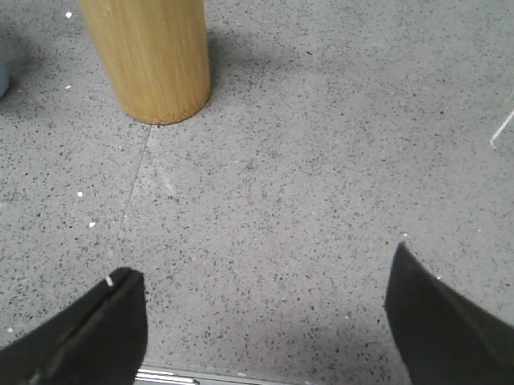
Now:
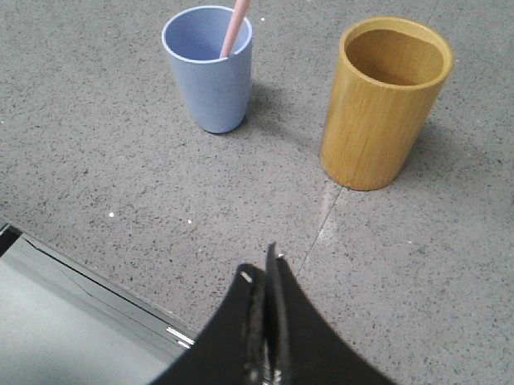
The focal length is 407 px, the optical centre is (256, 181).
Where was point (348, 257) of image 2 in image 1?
[173, 199]
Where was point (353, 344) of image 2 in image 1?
[196, 291]
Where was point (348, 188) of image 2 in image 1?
[158, 124]
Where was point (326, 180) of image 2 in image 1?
[130, 123]
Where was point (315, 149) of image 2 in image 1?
[110, 92]
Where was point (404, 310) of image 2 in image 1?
[243, 234]
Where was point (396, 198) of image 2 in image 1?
[213, 120]
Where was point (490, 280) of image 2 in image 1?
[322, 173]
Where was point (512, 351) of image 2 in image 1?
[357, 235]
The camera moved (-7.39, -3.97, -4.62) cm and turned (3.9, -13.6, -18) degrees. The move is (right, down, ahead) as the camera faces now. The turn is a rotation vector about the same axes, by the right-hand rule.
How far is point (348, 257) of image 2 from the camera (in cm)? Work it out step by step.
Same point in image 1: (173, 199)
Lens distortion: small
Corrected for the turn = (173, 199) rotated by (-3.9, 13.6, 18) degrees = (263, 215)
Shift in x = 263 - 348 = -85 px
Pixels from centre = 263 - 256 = 7 px
Depth = (focal length * move right - pixels from centre * move ahead) / shift = (407 * (-7.39) - 7 * (-4.62)) / (-85) = (-3007.73 - (-32.34)) / (-85) = -2975.39 / (-85) = 35.0 cm
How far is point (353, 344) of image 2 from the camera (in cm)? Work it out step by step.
Same point in image 1: (196, 291)
Lens distortion: small
Corrected for the turn = (196, 291) rotated by (-3.9, 13.6, 18) degrees = (256, 310)
Shift in x = 256 - 353 = -97 px
Pixels from centre = 256 - 256 = 0 px
Depth = (focal length * move right - pixels from centre * move ahead) / shift = (407 * (-7.39) - 0 * (-4.62)) / (-97) = (-3007.73 - 0) / (-97) = -3007.73 / (-97) = 31.0 cm
